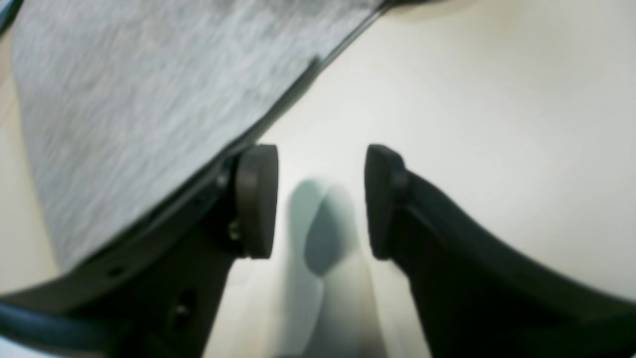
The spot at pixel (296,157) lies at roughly fifteen centimetres from the camera.
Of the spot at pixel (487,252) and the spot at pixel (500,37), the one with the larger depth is the spot at pixel (500,37).
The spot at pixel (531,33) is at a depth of fourteen centimetres.
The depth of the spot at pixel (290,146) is fifteen centimetres.
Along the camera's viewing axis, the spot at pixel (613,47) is thirteen centimetres out.
